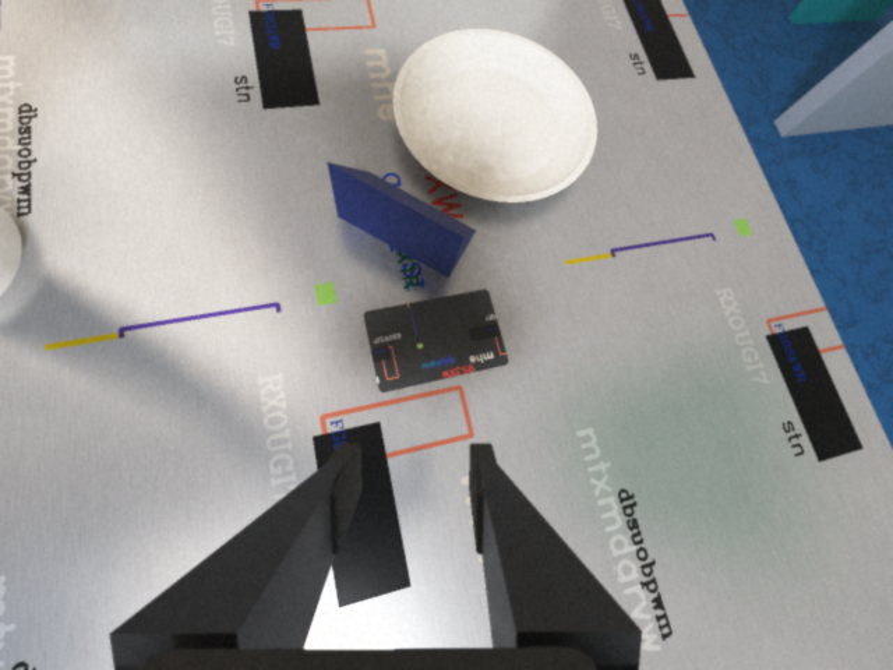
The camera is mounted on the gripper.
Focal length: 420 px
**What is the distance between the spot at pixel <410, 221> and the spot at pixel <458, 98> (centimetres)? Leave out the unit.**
14

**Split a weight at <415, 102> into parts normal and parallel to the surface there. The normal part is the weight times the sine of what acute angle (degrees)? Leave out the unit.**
65

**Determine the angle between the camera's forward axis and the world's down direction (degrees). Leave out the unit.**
18

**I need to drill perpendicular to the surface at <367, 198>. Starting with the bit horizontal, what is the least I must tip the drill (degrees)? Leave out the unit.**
0

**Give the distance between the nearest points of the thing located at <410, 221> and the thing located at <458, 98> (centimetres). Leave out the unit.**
2

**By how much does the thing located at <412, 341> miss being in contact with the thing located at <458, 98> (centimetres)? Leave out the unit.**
6

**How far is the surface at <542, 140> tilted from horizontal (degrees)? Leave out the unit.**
0

